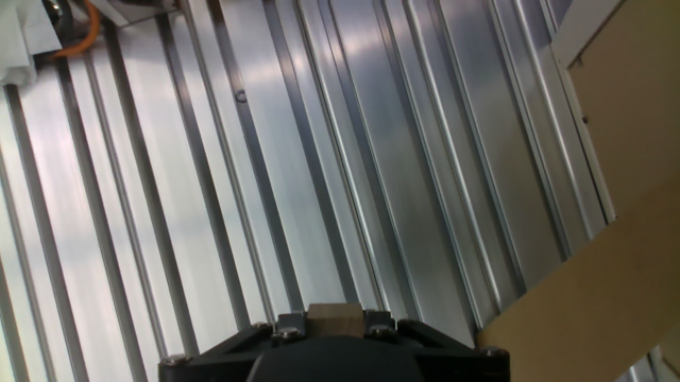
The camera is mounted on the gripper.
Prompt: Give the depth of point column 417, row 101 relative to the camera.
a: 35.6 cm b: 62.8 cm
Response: a: 35.6 cm

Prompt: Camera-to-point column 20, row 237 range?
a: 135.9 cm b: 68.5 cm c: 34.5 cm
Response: c: 34.5 cm

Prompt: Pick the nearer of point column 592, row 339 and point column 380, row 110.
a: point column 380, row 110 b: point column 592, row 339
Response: b: point column 592, row 339

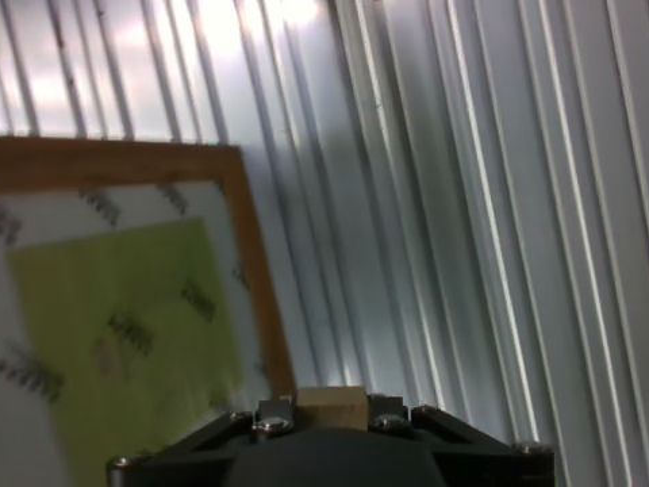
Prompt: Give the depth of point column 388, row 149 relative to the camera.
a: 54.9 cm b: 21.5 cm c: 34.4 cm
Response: a: 54.9 cm

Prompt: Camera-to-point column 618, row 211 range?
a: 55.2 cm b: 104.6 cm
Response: a: 55.2 cm

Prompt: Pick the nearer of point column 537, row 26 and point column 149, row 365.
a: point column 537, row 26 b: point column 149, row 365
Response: b: point column 149, row 365

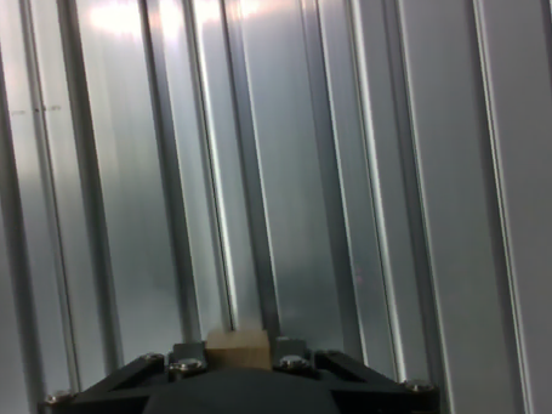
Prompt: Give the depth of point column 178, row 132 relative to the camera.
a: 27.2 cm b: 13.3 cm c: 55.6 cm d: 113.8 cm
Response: a: 27.2 cm

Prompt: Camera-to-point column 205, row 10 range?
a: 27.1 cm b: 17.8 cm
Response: a: 27.1 cm

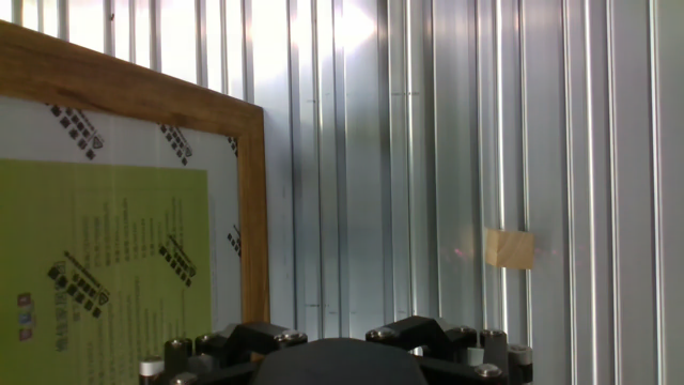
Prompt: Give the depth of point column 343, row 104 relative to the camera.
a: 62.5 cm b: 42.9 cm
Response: b: 42.9 cm

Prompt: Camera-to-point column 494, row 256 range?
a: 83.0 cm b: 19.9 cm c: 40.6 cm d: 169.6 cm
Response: c: 40.6 cm

